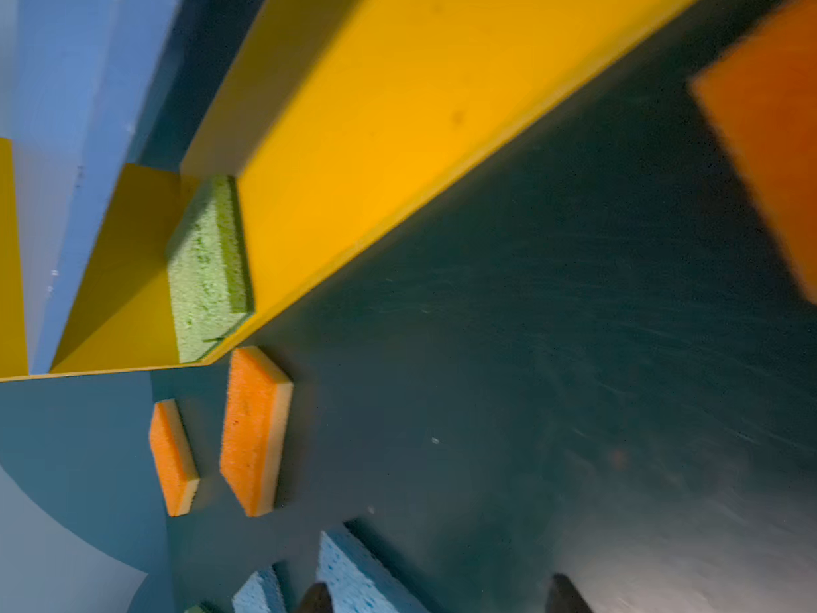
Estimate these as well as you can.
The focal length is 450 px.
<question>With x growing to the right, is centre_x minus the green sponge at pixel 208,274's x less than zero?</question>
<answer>no</answer>
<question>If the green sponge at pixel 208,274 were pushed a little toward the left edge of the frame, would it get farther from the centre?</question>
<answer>yes</answer>
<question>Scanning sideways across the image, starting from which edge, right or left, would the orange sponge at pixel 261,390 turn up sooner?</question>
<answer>left</answer>
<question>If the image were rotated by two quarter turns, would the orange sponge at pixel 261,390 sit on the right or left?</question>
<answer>right</answer>
